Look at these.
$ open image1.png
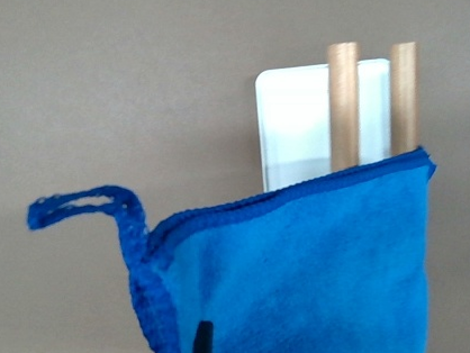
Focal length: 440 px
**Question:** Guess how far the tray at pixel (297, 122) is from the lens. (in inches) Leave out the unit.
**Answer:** 13.9

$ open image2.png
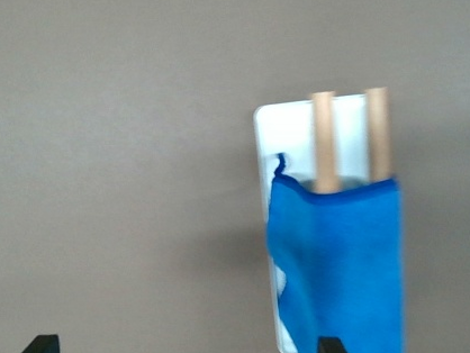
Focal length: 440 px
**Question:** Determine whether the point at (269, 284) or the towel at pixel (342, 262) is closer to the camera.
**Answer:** towel at pixel (342, 262)

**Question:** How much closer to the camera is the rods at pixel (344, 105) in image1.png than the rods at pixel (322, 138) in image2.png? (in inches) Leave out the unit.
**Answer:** 2.0

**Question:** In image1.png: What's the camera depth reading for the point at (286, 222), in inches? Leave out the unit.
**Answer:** 7.4

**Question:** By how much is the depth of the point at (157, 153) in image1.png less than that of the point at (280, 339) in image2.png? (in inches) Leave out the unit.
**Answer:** 2.2

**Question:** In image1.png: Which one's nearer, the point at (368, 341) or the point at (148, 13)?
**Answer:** point at (368, 341)

